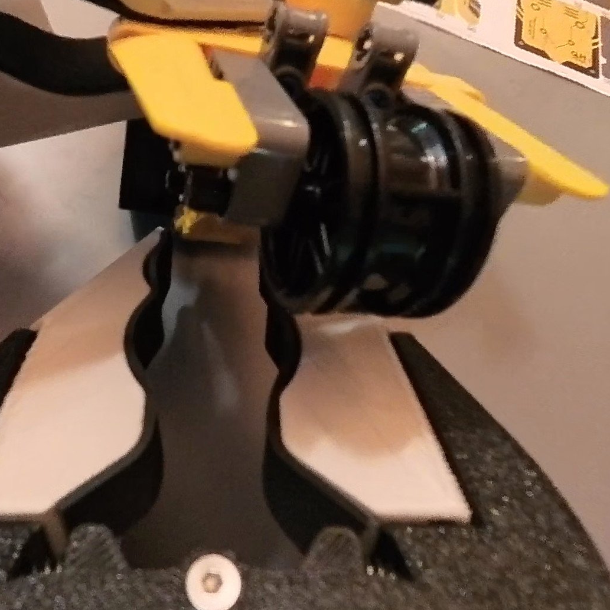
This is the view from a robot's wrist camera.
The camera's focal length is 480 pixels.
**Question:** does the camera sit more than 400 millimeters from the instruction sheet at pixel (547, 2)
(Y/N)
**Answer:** N.

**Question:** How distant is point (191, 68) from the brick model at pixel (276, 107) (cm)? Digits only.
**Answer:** 1.6

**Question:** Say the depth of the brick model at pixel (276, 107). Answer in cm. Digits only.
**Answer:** 5.9

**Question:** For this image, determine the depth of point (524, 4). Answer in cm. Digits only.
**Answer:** 29.1

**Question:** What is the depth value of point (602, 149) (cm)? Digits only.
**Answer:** 26.7

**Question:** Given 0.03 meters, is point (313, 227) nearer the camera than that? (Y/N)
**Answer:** N.

